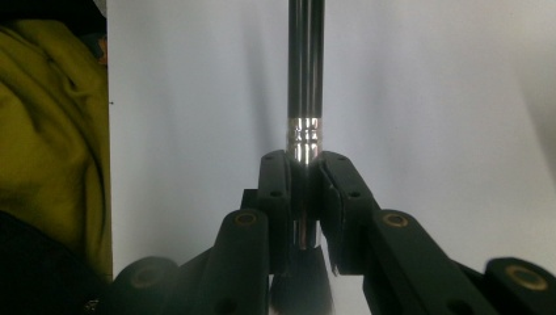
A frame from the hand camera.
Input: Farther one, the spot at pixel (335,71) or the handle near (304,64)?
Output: the spot at pixel (335,71)
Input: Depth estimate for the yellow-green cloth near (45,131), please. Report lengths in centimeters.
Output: 24.0 centimeters
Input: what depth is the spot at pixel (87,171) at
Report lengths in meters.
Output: 0.251 meters
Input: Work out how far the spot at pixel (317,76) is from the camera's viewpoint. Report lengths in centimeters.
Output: 8.0 centimeters
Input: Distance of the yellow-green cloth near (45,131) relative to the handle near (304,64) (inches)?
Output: 10.3 inches
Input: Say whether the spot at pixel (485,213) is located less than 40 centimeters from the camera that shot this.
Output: yes
